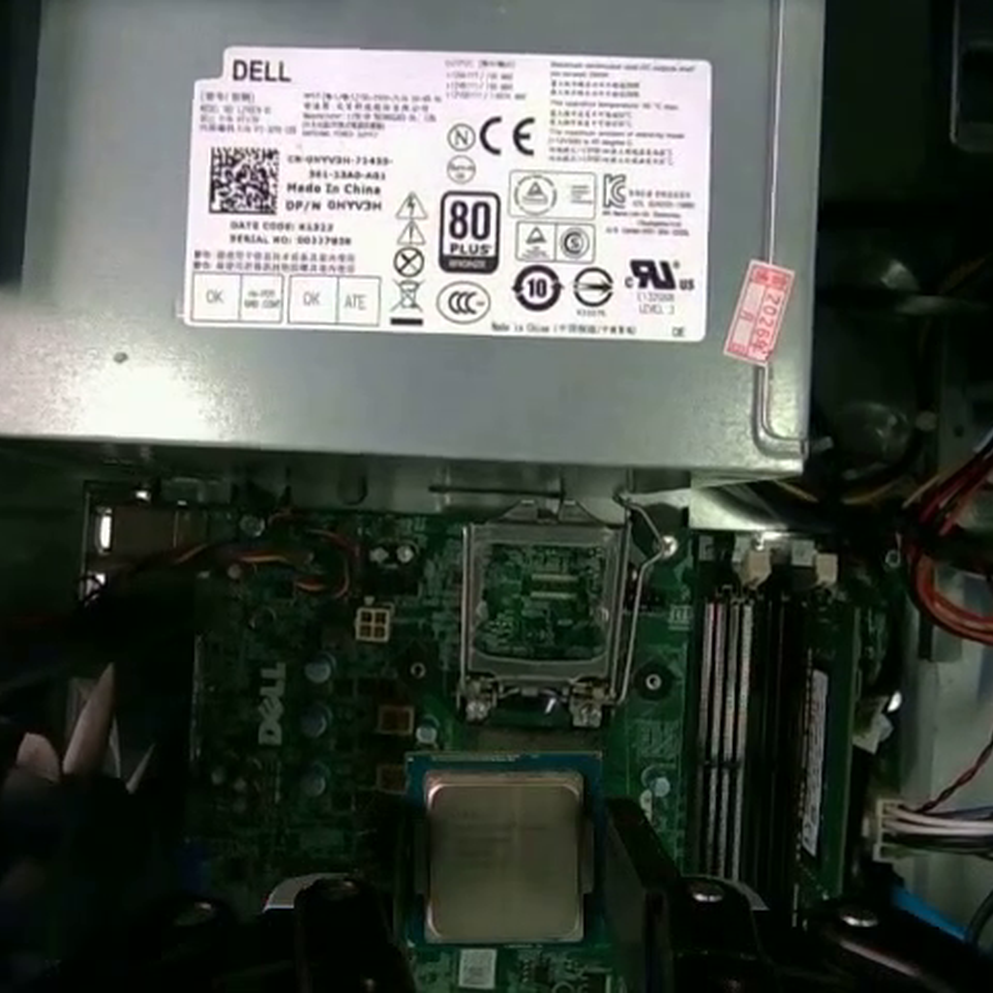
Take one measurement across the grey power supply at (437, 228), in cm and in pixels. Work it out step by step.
Actual size: about 11.7 cm
Edge pixels: (27, 212), (811, 243)
Apparent size = sqrt((811 - 27)^2 + (243 - 212)^2) = 785 px
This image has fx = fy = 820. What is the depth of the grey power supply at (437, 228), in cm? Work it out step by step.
Distance = focal length * actual size / apparent size = 820 * 11.7 / 785 = 12.2 cm
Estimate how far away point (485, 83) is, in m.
0.121
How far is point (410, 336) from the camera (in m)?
0.121
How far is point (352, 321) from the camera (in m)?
0.121
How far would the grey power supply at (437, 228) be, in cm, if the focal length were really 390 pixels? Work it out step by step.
Distance = focal length * actual size / apparent size = 390 * 11.7 / 785 = 5.8 cm
